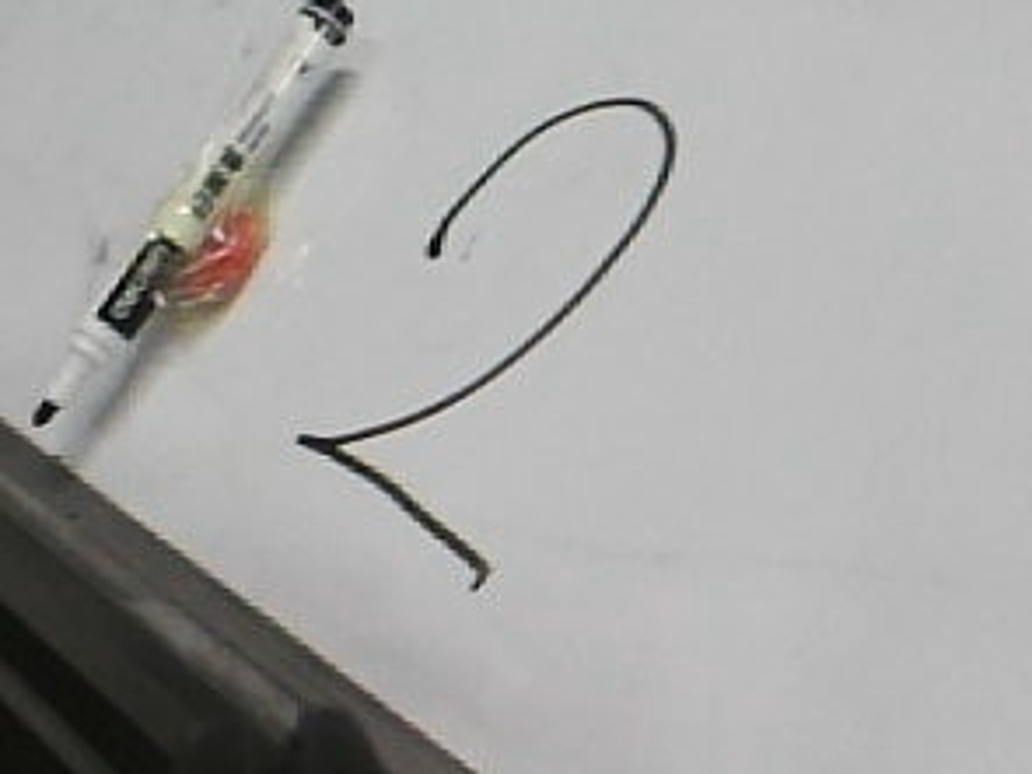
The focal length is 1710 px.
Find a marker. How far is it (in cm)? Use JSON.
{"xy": [106, 341], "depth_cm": 44.3}
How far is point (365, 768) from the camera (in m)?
0.104
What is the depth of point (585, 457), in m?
0.357
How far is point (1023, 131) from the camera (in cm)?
33.3
